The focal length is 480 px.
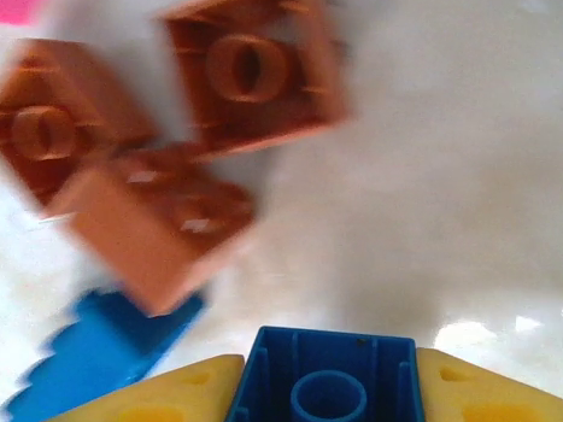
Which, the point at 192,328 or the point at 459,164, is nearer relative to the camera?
the point at 459,164

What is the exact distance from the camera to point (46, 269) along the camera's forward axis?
0.16m

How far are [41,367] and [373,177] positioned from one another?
10.0cm

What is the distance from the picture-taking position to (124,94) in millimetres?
126

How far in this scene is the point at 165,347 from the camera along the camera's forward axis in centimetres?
12.5

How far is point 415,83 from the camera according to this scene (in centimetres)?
10.4

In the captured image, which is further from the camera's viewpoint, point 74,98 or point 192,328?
point 192,328

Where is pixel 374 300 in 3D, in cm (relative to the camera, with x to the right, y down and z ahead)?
(2.4, 2.3, 12.2)

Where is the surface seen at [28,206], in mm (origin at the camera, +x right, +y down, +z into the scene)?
(-81, -1, 156)

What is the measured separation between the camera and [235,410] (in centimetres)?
6.9

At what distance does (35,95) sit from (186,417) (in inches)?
3.49

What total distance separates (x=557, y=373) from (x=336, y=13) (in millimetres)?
99

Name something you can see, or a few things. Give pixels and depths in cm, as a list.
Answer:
- small blue lego [326, 399]: 8.7 cm

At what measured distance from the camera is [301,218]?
4.84 inches

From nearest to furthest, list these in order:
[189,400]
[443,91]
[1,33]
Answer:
[189,400] < [443,91] < [1,33]

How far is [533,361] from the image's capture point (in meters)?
0.11

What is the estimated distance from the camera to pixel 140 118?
0.12 m
